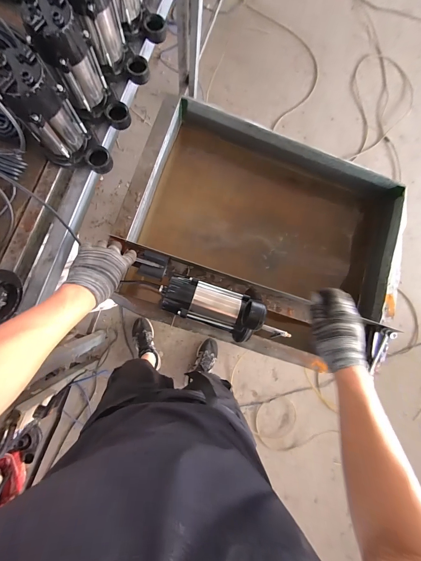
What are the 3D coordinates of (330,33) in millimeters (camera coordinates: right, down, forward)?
(781, -1604, 1603)

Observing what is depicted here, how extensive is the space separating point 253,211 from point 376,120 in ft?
4.803

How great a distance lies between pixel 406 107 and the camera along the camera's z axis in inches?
62.75

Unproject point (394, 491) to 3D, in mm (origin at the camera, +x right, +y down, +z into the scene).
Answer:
(241, 277, 324)

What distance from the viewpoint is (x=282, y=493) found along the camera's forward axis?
1.265 metres

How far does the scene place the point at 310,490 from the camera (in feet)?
4.076

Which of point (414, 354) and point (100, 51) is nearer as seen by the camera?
point (100, 51)

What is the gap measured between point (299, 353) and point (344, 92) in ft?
6.050

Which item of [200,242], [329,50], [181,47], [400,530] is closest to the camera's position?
[400,530]

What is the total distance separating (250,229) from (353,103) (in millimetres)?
1489

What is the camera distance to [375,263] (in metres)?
0.738

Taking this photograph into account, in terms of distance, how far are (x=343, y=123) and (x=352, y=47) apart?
52.1cm

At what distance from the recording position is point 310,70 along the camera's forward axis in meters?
1.559

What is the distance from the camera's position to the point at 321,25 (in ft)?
5.225

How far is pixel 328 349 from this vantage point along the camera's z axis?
1.348 feet

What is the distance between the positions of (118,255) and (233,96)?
151.8 cm

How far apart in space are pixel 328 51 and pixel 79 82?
1.851m

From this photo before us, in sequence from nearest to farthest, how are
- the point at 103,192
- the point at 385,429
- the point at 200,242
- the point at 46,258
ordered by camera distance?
the point at 385,429
the point at 46,258
the point at 200,242
the point at 103,192

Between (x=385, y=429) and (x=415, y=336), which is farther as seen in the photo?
(x=415, y=336)

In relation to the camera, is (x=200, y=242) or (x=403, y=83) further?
(x=403, y=83)

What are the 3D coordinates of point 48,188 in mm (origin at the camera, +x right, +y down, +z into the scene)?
(-387, -220, 589)

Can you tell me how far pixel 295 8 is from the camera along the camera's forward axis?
1.577 metres

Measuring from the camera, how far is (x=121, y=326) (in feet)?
4.476
